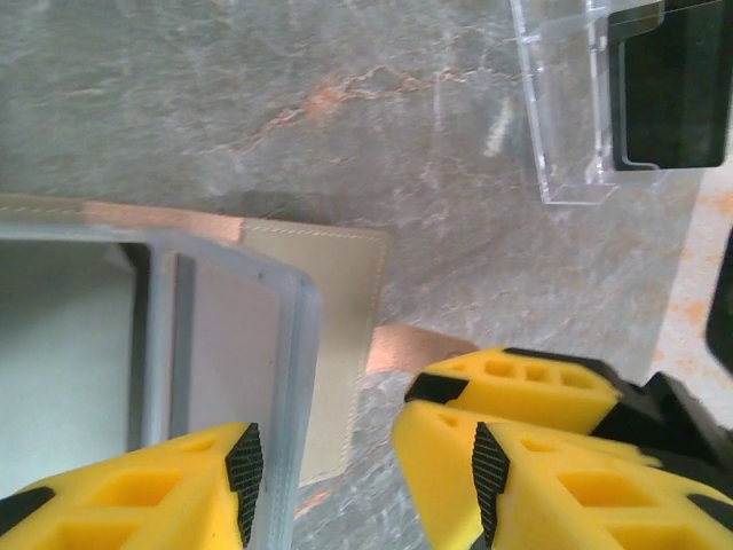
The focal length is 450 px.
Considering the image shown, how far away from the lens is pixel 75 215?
0.115m

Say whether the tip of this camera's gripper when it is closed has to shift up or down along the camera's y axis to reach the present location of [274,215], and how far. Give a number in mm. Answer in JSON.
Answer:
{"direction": "up", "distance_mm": 55}

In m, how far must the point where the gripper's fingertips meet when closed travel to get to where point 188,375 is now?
0.068

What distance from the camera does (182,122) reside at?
0.419ft

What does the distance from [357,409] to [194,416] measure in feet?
0.295

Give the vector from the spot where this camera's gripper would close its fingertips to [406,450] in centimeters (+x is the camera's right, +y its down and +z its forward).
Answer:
(1.2, 1.6, 3.7)

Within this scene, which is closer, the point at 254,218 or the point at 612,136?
the point at 254,218

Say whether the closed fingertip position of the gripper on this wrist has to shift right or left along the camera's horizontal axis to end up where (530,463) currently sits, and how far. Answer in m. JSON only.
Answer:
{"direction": "right", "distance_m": 0.026}

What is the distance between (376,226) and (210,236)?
0.239 feet

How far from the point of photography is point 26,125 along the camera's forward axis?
0.344 ft

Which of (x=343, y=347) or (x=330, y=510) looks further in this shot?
(x=330, y=510)

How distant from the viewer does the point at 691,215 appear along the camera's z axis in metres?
0.531

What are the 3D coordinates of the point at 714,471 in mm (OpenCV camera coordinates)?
(88, 49, 111)

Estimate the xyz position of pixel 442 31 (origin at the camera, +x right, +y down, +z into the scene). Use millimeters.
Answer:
(34, -103, 188)

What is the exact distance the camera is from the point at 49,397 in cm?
12.0

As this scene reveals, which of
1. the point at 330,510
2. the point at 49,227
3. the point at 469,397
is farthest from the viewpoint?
the point at 330,510

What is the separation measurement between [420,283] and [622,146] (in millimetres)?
151

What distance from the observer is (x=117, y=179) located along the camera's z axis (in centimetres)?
12.0

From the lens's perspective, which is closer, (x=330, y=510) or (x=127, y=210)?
(x=127, y=210)

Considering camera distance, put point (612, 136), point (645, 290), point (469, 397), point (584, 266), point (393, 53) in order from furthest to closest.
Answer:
1. point (645, 290)
2. point (584, 266)
3. point (612, 136)
4. point (393, 53)
5. point (469, 397)

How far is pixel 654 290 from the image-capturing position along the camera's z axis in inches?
19.59

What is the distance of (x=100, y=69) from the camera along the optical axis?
112mm

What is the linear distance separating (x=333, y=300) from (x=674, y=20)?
0.209 m

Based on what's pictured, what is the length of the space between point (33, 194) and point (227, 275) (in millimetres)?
50

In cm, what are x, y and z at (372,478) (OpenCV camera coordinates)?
(0.6, 10.3, 22.8)

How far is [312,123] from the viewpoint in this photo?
0.156 metres

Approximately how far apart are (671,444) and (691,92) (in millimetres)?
187
